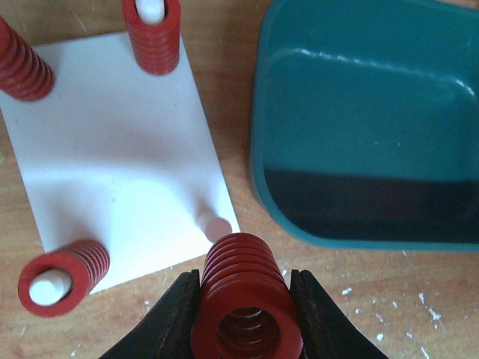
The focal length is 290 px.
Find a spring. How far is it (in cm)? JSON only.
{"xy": [245, 321], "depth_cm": 9.4}
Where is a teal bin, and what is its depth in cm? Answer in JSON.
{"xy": [364, 125], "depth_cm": 24.5}
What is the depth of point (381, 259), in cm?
24.5
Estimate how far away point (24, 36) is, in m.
0.20
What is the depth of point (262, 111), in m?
0.16
